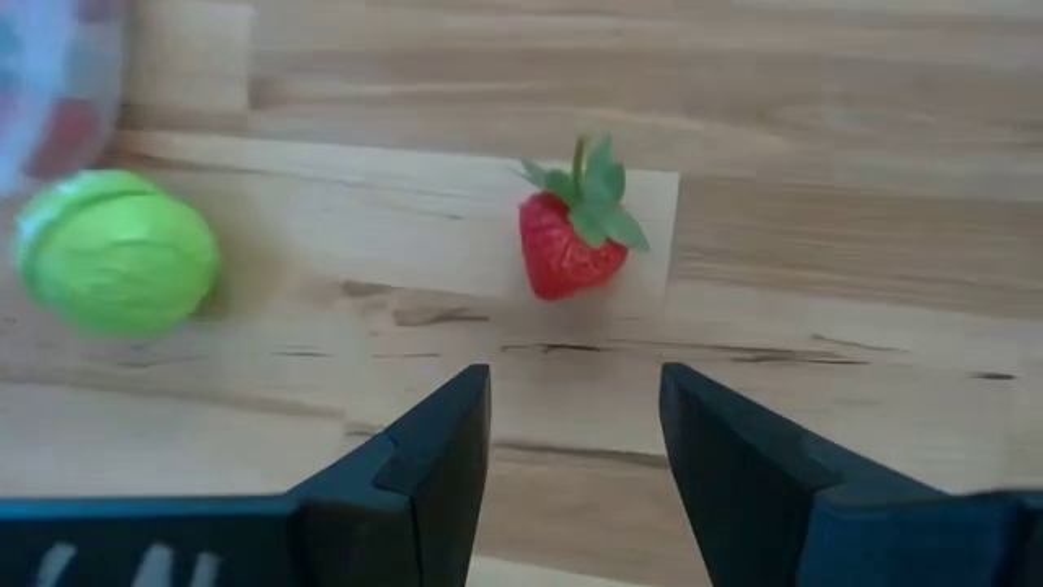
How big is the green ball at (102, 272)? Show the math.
Real span ≈ 4.7 cm
Opposite edges: (71, 324), (156, 186)
Span in pixels = √((156 - 71)² + (324 - 186)²) = 162 px
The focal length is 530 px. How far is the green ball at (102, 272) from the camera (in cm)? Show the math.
Depth = focal length × real span / span in pixels = 530 × 4.7 / 162 = 15.4 cm
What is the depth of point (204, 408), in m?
0.190
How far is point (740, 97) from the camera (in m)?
0.162
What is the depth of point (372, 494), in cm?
5.8
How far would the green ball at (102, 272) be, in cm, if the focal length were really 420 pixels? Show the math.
Depth = focal length × real span / span in pixels = 420 × 4.7 / 162 = 12.2 cm
